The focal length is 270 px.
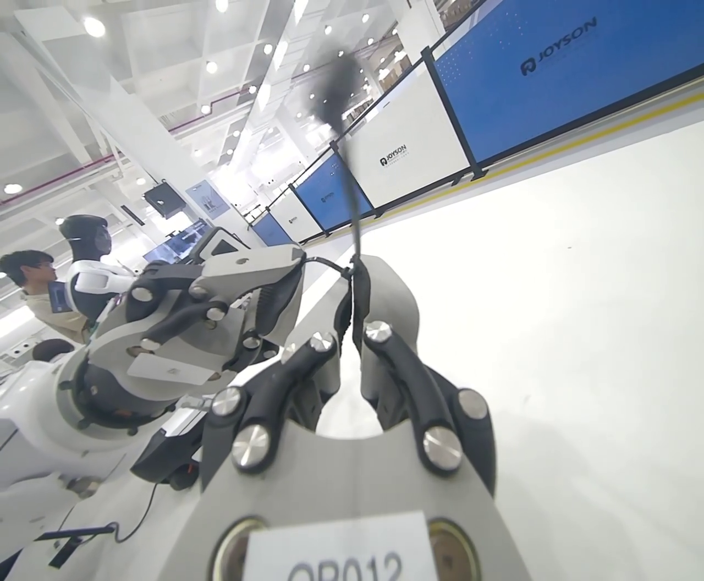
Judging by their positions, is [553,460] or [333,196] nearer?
[553,460]

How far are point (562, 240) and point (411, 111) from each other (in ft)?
7.83

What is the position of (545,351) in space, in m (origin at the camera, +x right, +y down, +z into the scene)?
(0.151, 0.060, 0.198)

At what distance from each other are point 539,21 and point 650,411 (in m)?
2.34

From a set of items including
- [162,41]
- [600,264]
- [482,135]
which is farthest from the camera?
[162,41]

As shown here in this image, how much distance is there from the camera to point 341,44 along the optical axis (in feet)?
22.13

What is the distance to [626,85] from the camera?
5.011 ft

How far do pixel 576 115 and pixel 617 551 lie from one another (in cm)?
248.0

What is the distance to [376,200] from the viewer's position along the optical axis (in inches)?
120.76

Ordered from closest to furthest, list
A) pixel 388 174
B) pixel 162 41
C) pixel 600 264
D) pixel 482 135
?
pixel 600 264, pixel 482 135, pixel 388 174, pixel 162 41

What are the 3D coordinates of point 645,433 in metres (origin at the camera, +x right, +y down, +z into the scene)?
(0.157, 0.086, 0.134)

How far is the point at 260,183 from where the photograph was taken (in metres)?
7.21

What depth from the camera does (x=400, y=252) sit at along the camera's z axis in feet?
1.70

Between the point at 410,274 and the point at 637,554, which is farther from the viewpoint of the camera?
the point at 410,274

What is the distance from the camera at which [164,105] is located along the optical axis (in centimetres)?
549.2

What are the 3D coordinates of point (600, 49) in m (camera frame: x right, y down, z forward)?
(1.456, -1.351, 1.476)

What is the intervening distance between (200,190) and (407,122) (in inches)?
160.92

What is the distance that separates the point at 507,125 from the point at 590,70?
49.5cm

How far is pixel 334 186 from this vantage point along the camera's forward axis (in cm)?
321.9

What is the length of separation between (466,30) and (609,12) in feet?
2.52

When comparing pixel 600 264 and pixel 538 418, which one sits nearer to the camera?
pixel 538 418

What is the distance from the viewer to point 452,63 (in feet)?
6.04

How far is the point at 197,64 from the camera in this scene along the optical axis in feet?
17.45
